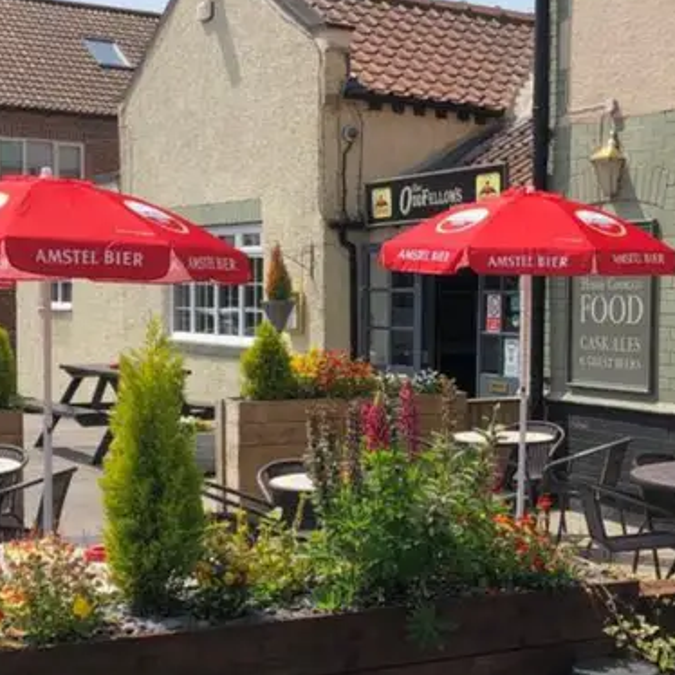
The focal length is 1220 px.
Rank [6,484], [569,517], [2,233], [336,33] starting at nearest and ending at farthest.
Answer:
[2,233], [6,484], [569,517], [336,33]

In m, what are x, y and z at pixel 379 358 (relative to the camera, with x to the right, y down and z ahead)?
(0.46, 0.21, 13.01)

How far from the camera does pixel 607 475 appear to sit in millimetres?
8105

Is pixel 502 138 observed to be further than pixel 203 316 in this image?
No

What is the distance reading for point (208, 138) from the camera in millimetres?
15306

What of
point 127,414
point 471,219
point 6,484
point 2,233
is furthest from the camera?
point 6,484

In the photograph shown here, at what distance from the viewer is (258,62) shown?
13.9 metres

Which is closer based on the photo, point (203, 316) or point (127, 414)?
point (127, 414)

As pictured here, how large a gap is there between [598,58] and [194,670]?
7.65 metres

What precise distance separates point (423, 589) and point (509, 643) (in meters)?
0.34

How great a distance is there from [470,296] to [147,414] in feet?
32.4

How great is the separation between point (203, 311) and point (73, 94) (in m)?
12.1

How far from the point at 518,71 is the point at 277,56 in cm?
285

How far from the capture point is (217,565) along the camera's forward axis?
3.64 meters

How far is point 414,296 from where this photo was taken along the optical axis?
501 inches

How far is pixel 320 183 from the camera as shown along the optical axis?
505 inches

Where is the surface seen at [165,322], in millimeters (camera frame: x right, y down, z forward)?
(-2206, -215, 16036)

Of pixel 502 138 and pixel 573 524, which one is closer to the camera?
pixel 573 524

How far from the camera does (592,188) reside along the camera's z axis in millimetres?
9950

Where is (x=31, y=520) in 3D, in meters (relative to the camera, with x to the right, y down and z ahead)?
(-2.19, 1.31, 9.20)

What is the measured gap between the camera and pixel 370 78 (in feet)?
42.5

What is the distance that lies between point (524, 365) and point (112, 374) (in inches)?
313

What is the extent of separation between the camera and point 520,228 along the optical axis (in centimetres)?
644
